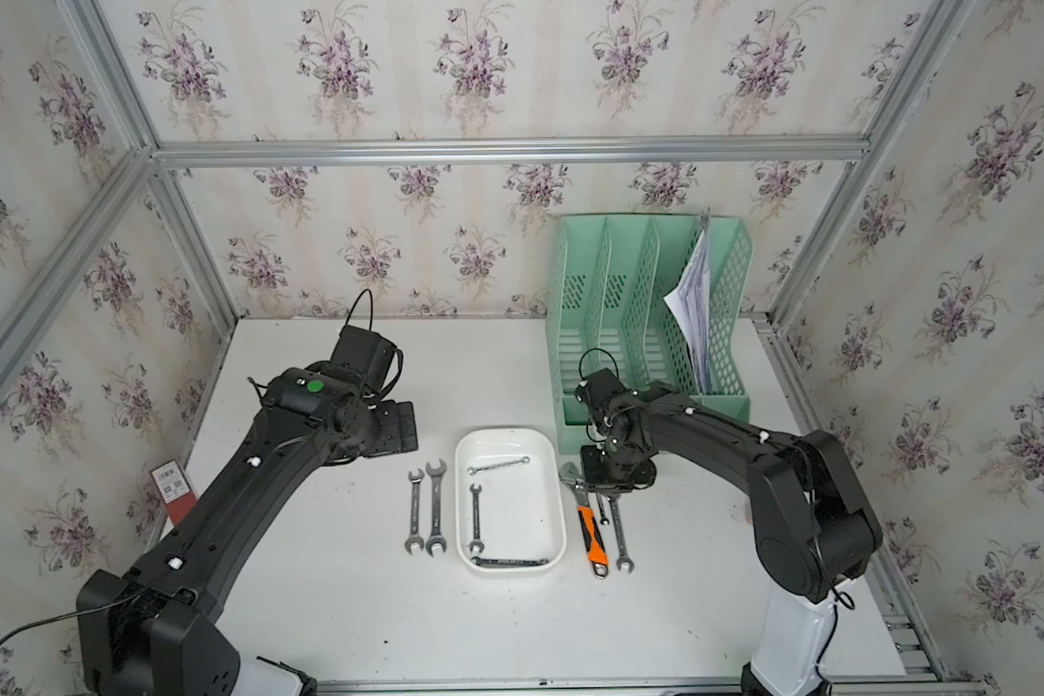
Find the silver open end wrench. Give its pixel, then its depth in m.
(624, 560), 0.894 m
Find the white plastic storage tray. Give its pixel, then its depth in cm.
(509, 514), 94.8 cm
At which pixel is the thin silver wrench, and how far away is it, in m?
(477, 544), 0.904 m
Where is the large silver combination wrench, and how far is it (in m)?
(437, 542), 0.910 m
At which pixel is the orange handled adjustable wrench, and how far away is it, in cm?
(596, 551), 90.2 cm
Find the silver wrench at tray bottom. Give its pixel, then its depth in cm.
(483, 562), 88.9 cm
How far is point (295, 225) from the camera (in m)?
1.101
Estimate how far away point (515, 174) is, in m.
1.038
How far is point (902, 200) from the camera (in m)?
0.934
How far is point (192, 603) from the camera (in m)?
0.412
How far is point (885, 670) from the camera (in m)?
0.801
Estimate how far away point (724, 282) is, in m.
1.086
